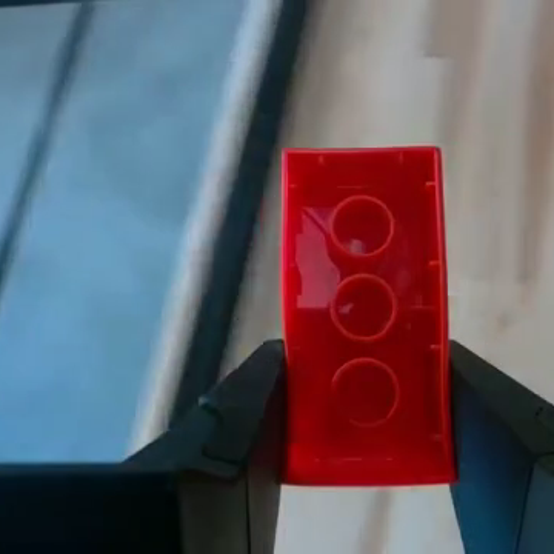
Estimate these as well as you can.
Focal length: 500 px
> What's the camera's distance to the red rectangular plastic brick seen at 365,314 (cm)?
9.5 centimeters
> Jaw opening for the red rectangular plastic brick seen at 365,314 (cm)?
3.1 centimeters
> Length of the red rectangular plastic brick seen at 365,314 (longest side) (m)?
0.064 meters
